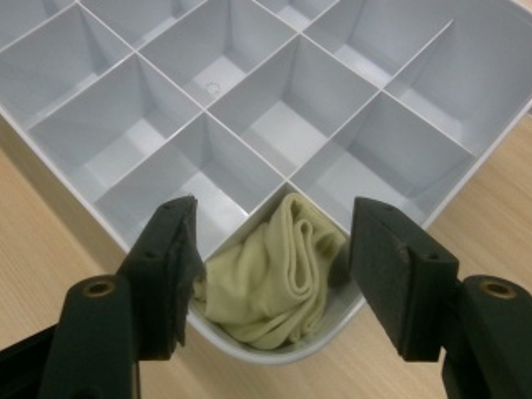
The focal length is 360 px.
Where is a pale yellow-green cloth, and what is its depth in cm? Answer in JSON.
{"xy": [261, 291], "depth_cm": 17.4}
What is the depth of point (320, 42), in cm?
25.0
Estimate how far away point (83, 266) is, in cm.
22.8
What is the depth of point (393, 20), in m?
0.248
